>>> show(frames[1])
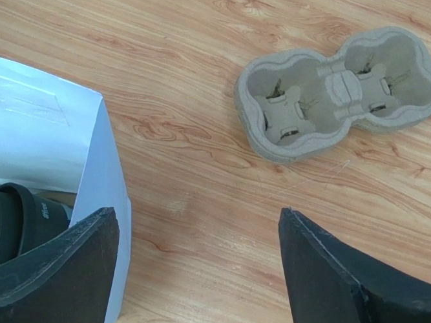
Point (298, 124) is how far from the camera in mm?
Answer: 447
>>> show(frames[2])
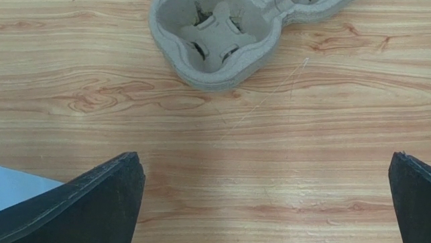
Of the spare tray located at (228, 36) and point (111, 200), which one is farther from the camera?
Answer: spare tray located at (228, 36)
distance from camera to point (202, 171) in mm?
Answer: 418
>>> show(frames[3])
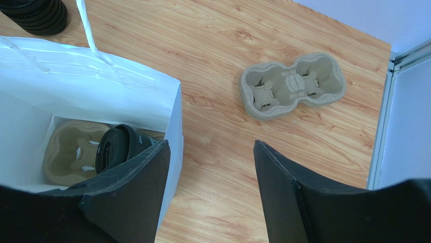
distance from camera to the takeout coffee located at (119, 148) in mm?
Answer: 286
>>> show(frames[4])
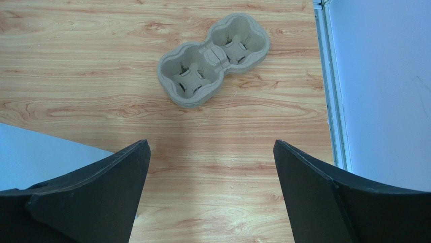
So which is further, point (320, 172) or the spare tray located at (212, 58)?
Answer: spare tray located at (212, 58)
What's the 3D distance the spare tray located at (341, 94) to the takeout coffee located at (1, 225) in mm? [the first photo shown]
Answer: 322
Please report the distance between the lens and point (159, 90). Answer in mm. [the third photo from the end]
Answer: 437
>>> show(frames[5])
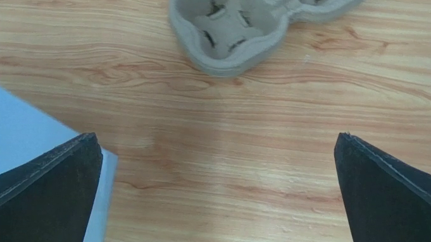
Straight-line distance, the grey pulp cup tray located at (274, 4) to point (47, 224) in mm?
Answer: 331
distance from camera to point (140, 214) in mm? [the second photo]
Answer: 412
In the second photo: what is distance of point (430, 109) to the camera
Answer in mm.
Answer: 419
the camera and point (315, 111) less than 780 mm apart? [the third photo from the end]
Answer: Yep
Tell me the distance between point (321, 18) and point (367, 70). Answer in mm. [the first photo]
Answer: 90
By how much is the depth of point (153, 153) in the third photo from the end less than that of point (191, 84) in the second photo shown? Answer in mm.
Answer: 267
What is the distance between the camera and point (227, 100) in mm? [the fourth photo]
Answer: 439
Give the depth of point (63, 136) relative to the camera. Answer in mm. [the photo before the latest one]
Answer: 402
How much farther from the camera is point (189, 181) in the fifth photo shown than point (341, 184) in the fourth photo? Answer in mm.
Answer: 346
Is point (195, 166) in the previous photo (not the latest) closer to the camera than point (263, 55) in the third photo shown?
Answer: Yep
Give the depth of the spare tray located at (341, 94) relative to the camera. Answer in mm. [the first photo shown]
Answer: 416
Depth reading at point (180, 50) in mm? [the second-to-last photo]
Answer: 387
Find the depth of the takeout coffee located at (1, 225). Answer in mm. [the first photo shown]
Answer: 277
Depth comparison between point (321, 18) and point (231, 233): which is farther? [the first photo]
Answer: point (321, 18)
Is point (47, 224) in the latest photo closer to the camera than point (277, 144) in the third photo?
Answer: Yep
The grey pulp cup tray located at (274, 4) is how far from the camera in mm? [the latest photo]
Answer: 390
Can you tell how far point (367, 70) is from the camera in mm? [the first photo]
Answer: 479
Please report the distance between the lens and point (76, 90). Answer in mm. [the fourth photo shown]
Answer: 423
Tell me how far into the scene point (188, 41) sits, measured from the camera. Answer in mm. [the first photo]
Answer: 476
